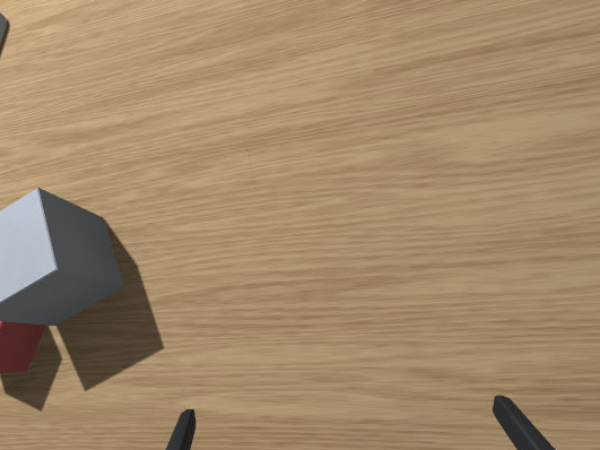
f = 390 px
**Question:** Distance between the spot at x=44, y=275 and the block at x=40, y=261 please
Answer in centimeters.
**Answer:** 0.8 cm

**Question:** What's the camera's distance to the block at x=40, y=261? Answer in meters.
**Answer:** I'd estimate 0.184 m.

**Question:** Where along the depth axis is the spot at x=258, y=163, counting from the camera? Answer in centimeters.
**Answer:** The camera is 23.0 cm from the spot at x=258, y=163.

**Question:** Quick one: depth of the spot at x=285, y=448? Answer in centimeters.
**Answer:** It's roughly 17.9 cm from the lens.

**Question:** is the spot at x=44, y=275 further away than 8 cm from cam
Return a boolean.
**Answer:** True

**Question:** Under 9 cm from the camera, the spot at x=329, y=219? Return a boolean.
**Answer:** False

